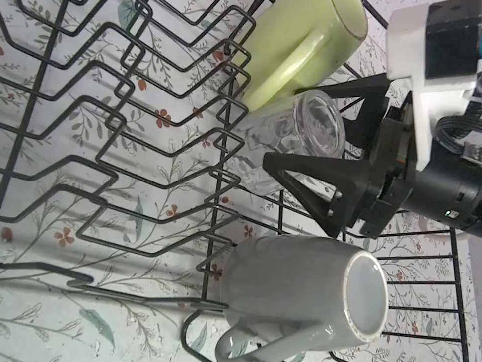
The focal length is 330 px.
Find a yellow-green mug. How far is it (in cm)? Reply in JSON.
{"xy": [310, 30], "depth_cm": 26.0}
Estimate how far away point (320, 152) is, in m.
0.26
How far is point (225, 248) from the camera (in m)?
0.29
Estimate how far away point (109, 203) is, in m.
0.24
